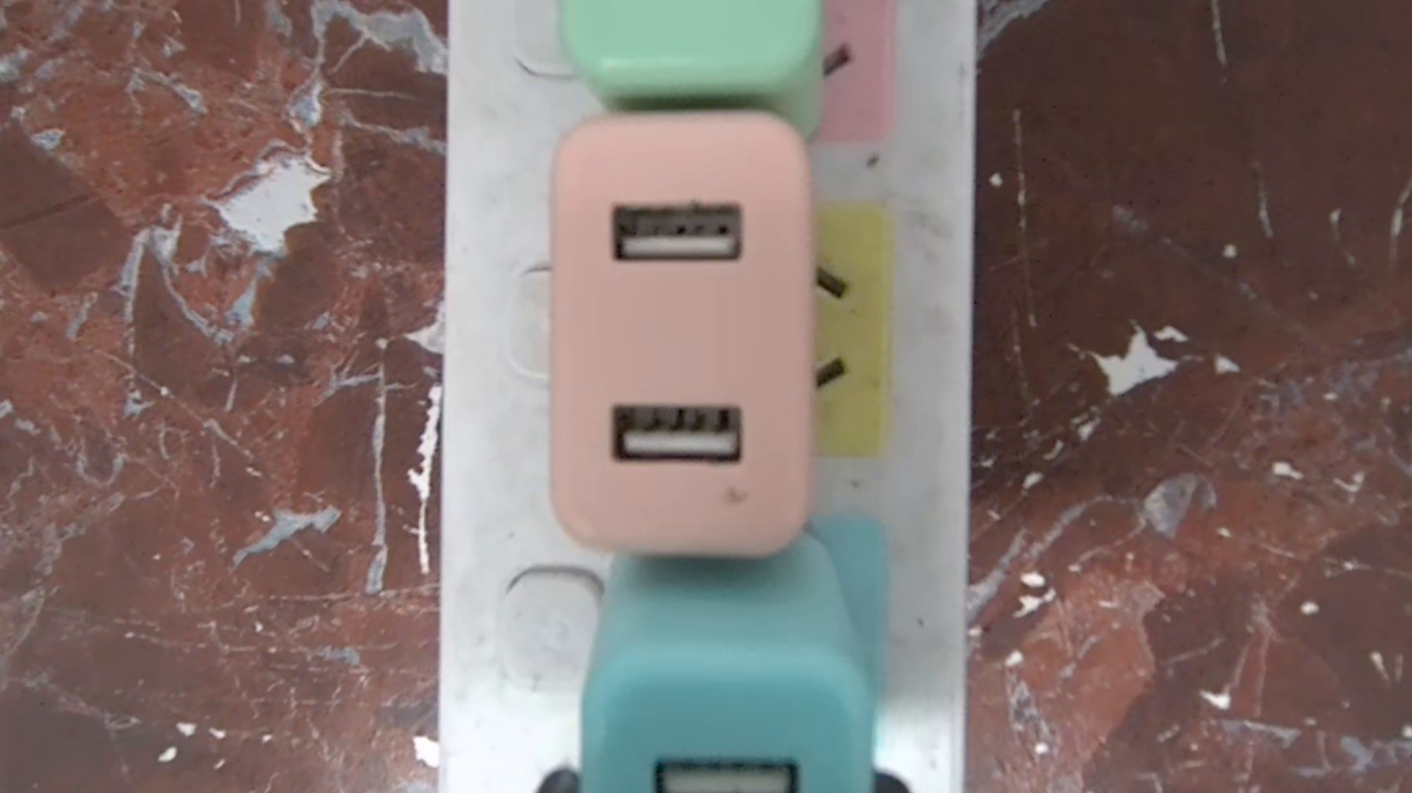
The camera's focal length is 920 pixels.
Can you estimate how wide the pink plug at pixel (681,331) actually is, in m? Digits only.
Answer:
0.025
What depth does the camera see the teal plug at pixel (719,682) at, in m? Digits only.
Answer:
0.080
Depth comparison between the white power strip and the pink plug at pixel (681,331): which is farther?
Answer:
white power strip
In the actual world, the teal plug at pixel (719,682) is how far from the white power strip at pixel (492,180), in m? Digits only.
Answer:
0.081
